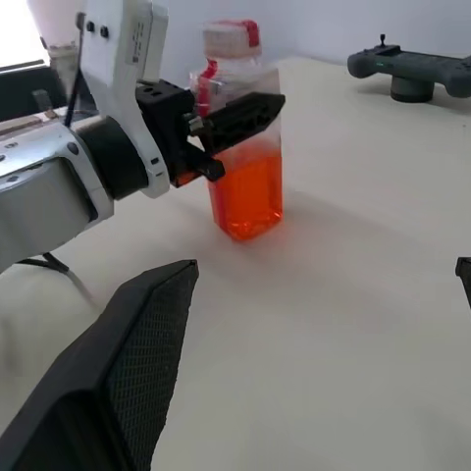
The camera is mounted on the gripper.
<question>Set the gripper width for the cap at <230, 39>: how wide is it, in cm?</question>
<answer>Somewhere near 2.5 centimetres.</answer>
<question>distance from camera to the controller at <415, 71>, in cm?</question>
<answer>Somewhere near 54.9 centimetres.</answer>
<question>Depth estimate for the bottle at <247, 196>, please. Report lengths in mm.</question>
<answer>About 320 millimetres.</answer>
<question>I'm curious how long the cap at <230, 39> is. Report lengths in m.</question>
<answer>Probably 0.037 metres.</answer>
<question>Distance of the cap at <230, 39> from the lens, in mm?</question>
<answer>I'd estimate 255 millimetres.</answer>
